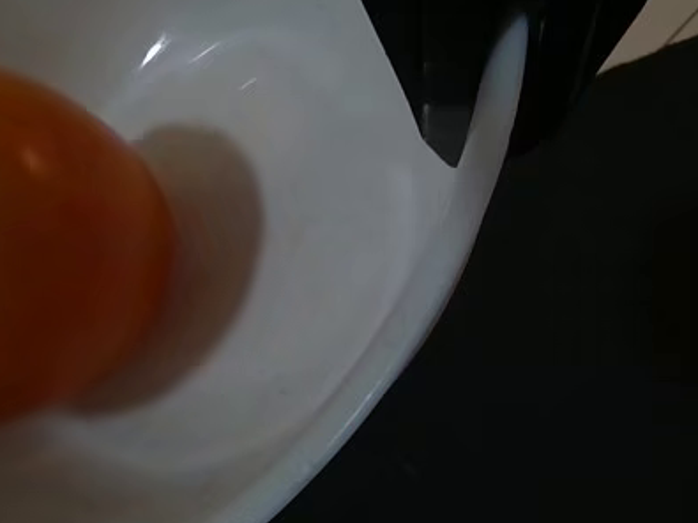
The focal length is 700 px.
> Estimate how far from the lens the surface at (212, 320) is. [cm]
14.0 cm
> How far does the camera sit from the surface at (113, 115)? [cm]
17.4 cm
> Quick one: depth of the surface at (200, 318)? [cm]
14.1 cm
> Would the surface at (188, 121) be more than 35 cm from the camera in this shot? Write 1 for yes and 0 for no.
0
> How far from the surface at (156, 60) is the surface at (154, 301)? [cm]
6.5 cm
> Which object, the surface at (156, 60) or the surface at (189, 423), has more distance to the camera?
the surface at (156, 60)
